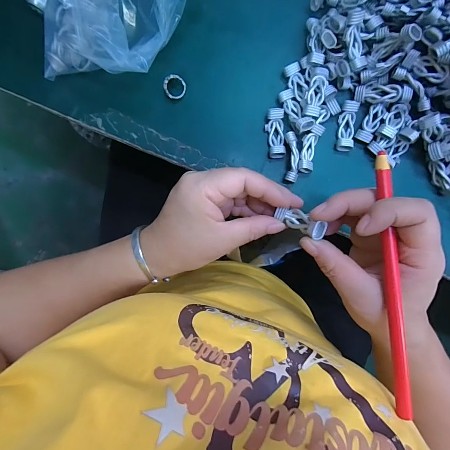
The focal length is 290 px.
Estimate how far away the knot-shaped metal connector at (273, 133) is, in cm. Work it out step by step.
Opposite edges: (273, 107), (276, 159)
Actual size across the view ≈ 4.8 cm
Size in pixels = √((276 − 273)² + (159 − 107)²) = 52 px
Depth = focal length × actual size ÷ size in pixels = 290 × 4.8 ÷ 52 = 26.8 cm
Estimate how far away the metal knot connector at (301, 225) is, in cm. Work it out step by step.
Opposite edges: (275, 210), (325, 233)
Actual size across the view ≈ 4.2 cm
Size in pixels = √((325 − 275)² + (233 − 210)²) = 55 px
Depth = focal length × actual size ÷ size in pixels = 290 × 4.2 ÷ 55 = 22.1 cm
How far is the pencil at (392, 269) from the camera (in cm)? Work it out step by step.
Opposite edges: (380, 150), (404, 418)
Actual size across the view ≈ 17.4 cm
Size in pixels = √((404 − 380)² + (418 − 150)²) = 269 px
Depth = focal length × actual size ÷ size in pixels = 290 × 17.4 ÷ 269 = 18.8 cm
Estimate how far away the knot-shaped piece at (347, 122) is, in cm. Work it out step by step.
Opposite edges: (350, 100), (343, 152)
Actual size across the view ≈ 4.9 cm
Size in pixels = √((350 − 343)² + (152 − 100)²) = 52 px
Depth = focal length × actual size ÷ size in pixels = 290 × 4.9 ÷ 52 = 27.3 cm
